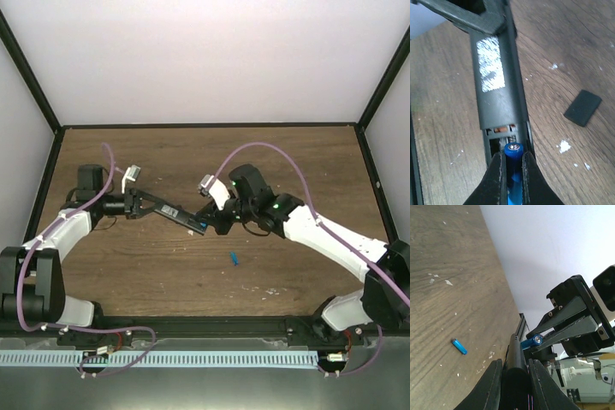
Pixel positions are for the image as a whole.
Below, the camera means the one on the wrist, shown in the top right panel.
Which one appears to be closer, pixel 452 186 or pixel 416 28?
pixel 452 186

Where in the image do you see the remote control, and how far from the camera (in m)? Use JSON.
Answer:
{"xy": [496, 81], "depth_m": 0.119}

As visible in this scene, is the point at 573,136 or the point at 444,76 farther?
the point at 444,76

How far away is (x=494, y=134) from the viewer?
0.388 ft

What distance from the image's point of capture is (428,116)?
37.2cm

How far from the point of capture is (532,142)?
11.3 centimetres

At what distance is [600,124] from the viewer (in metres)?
0.27

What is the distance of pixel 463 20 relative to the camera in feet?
0.42

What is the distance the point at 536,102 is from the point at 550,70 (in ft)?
0.25

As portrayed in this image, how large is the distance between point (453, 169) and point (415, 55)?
0.36 metres

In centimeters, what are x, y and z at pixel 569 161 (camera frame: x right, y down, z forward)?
(8.9, 9.3, 25.6)

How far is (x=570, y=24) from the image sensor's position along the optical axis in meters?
0.38

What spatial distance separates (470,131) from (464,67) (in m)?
0.17

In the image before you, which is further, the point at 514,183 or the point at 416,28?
the point at 416,28

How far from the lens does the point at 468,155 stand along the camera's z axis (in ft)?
1.01

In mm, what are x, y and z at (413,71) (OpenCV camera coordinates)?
(-266, -82, 455)

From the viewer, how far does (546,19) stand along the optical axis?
1.335 ft

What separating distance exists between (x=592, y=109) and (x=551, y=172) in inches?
4.86

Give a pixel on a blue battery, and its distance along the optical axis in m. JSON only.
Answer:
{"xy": [513, 151], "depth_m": 0.086}
